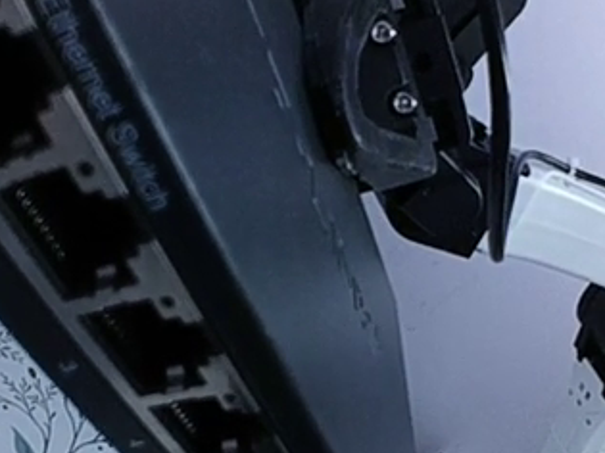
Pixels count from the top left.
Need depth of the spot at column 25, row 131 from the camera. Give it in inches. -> 2
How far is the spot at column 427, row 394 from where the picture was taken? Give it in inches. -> 32
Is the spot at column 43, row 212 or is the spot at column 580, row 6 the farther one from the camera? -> spot at column 580, row 6
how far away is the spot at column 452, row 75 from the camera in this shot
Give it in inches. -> 8
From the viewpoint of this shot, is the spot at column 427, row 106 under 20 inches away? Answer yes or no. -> Yes.
